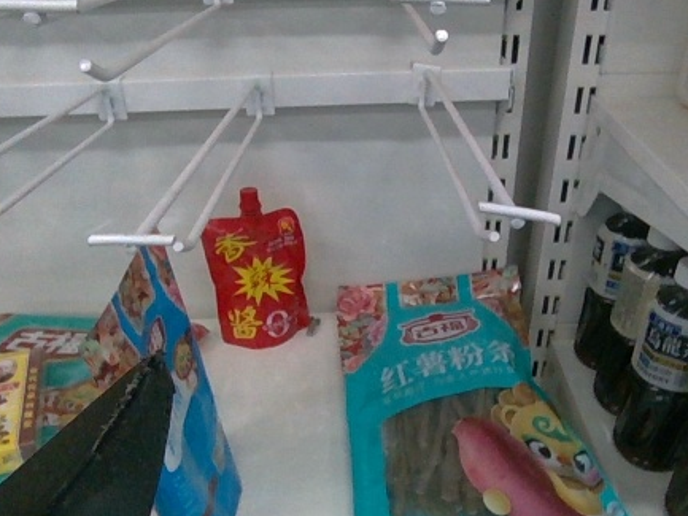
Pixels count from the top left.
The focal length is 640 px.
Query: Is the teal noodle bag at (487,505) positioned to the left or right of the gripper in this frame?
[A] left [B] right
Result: B
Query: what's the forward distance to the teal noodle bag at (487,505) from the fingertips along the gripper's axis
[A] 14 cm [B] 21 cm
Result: B
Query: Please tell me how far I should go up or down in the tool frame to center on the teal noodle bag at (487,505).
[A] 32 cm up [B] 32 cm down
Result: B
